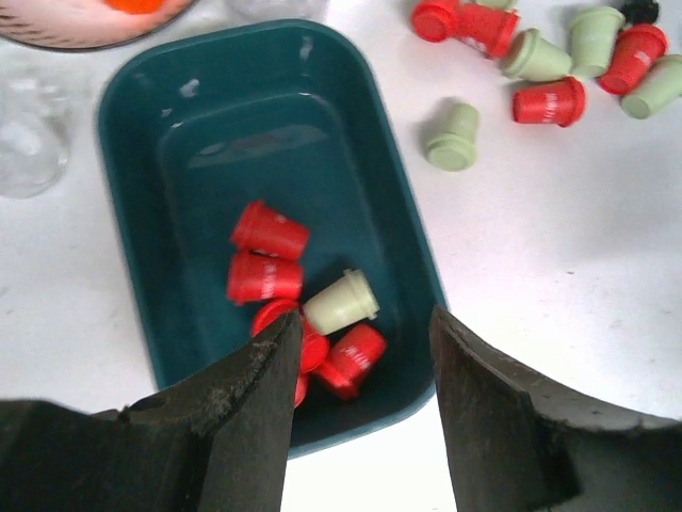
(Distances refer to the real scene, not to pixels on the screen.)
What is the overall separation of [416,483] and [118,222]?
0.830 ft

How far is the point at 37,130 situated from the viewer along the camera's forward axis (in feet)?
0.949

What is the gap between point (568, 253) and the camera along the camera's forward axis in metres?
0.315

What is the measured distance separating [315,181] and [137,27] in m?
0.169

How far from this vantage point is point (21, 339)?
0.904 ft

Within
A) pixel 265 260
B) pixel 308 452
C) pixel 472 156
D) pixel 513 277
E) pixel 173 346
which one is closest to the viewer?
pixel 308 452

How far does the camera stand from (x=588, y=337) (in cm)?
30.8

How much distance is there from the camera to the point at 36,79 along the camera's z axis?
0.972 ft

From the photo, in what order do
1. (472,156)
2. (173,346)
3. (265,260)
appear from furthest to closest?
(472,156)
(265,260)
(173,346)

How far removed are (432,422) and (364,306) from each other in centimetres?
10.1

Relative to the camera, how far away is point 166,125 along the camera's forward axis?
28.8 cm

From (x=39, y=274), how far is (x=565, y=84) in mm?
393

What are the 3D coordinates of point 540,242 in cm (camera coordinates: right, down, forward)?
(15.0, -1.1, 31.4)

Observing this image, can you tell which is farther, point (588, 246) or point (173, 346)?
point (588, 246)

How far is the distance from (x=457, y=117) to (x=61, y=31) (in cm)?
28.4

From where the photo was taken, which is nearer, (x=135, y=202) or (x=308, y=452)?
(x=308, y=452)

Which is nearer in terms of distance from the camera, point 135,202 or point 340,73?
point 135,202

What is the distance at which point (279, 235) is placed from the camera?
270 millimetres

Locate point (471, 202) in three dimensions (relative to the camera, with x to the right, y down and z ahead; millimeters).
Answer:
(97, -42, 313)

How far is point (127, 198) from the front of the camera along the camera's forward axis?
23.7 cm

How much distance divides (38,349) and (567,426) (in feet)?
1.056

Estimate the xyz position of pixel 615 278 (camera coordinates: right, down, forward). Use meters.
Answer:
(0.209, 0.016, 0.315)

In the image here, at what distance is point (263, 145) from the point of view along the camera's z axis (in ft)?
0.987
